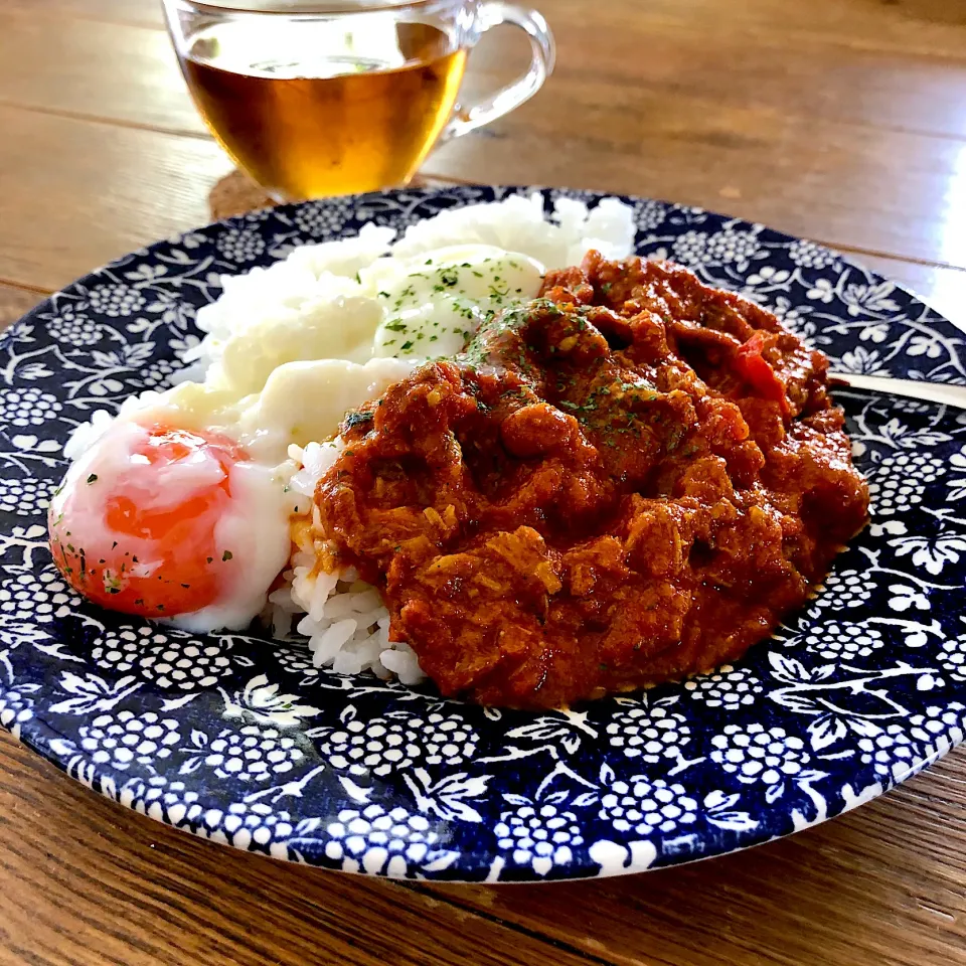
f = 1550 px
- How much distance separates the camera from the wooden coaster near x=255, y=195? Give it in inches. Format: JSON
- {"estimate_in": 20.7}
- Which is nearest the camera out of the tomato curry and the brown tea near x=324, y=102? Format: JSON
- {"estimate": "tomato curry"}
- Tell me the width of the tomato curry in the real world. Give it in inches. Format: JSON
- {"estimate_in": 4.6}
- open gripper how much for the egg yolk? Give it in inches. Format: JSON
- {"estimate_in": 1.8}
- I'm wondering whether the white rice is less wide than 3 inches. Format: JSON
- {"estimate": false}
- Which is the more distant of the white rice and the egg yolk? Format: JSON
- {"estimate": "white rice"}
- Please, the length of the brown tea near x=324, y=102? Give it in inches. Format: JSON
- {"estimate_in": 3.0}
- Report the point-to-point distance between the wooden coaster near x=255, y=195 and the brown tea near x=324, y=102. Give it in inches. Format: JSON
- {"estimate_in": 3.5}
